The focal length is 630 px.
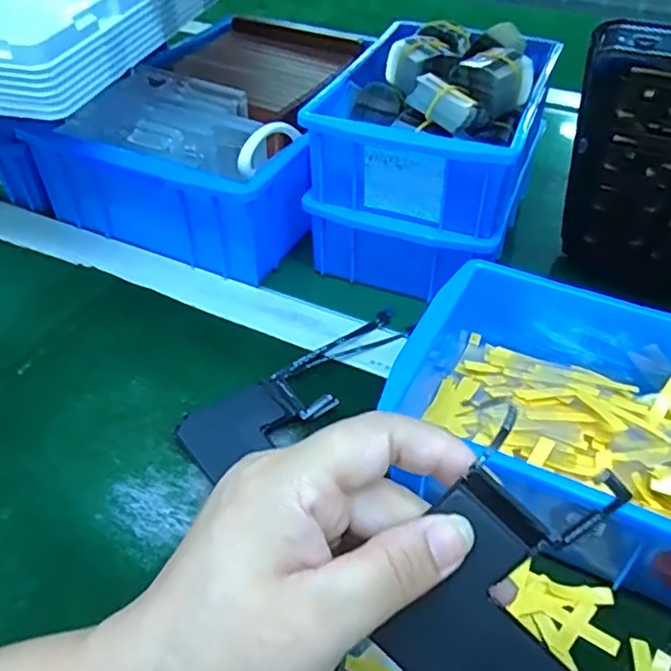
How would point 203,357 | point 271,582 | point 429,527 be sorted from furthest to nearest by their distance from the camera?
point 203,357
point 429,527
point 271,582

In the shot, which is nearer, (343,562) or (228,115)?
(343,562)

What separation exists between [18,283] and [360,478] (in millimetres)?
362

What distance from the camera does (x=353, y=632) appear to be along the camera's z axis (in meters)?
0.167

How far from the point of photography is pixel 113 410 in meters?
0.362

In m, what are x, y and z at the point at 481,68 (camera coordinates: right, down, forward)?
(0.093, -0.171, 0.404)

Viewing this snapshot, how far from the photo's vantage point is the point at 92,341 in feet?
1.341

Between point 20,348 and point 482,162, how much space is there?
0.303m

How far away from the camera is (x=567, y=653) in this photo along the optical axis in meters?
0.268

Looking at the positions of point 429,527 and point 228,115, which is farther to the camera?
point 228,115

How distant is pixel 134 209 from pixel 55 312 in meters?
0.095

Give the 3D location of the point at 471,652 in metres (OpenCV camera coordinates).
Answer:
(0.041, 0.096, 0.192)

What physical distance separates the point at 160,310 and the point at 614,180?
29.8 centimetres

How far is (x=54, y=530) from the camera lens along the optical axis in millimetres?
313

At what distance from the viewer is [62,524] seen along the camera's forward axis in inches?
12.42

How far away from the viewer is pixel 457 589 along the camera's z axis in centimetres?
19.2

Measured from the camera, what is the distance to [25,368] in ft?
1.267

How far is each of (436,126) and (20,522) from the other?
12.75 inches

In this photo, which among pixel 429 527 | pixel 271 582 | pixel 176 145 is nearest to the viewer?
pixel 271 582

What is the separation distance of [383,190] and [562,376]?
0.155 m

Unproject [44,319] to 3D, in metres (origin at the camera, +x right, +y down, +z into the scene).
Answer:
(-0.192, -0.010, 0.418)

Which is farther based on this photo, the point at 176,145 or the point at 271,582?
the point at 176,145

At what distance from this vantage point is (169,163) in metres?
0.412
